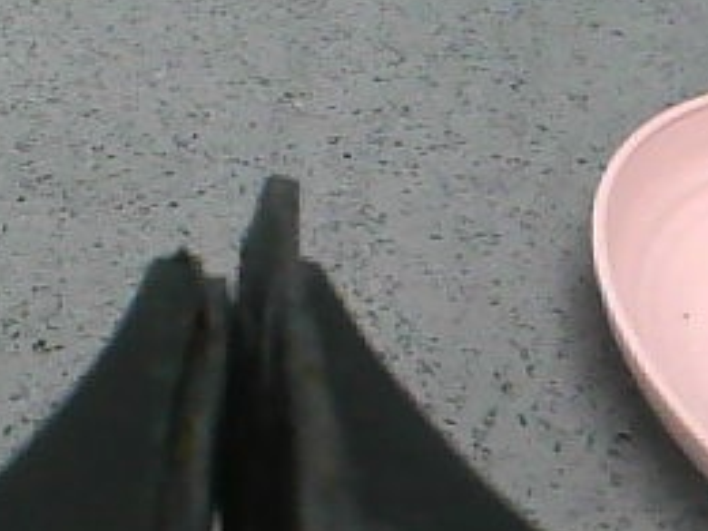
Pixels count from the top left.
1. Which one is farther, camera-wise: the point at (535, 20) or the point at (251, 371)?
A. the point at (535, 20)
B. the point at (251, 371)
A
2. Give me the range from the camera to the point at (488, 72).
A. 26.4 inches
B. 62.3 inches
C. 40.5 inches
D. 17.1 inches
D
3. hey which is further back, the point at (363, 458) or the point at (562, 290)
A. the point at (562, 290)
B. the point at (363, 458)
A
4. Who's closer to the camera, the point at (191, 99) or the point at (641, 309)?
A. the point at (641, 309)
B. the point at (191, 99)
A
5. What's the straight distance from the point at (191, 99) over to the point at (535, 20)?
A. 7.7 inches
B. 5.3 inches
B
